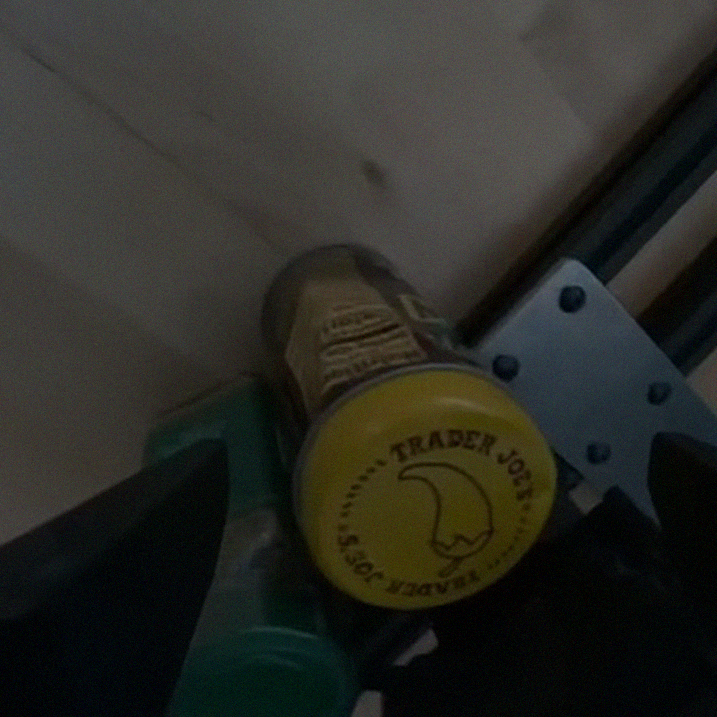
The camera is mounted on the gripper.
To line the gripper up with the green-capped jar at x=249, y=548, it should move 1.5 inches to the left and 1.4 inches down.
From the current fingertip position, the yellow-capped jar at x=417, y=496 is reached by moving 0.1 inches to the left, 0.5 inches down and 0.4 inches forward.
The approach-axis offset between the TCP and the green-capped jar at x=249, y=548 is 0.9 inches.
